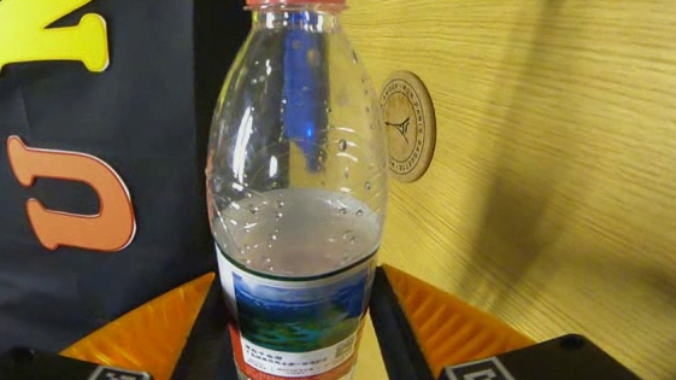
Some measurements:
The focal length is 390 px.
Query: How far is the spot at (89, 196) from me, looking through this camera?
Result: about 65.7 cm
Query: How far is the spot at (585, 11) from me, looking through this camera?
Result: about 13.7 cm
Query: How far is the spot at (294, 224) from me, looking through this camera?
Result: about 10.2 cm
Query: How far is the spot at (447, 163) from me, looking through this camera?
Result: about 27.4 cm
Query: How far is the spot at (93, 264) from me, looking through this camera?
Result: about 74.9 cm
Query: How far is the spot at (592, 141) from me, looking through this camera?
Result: about 15.5 cm
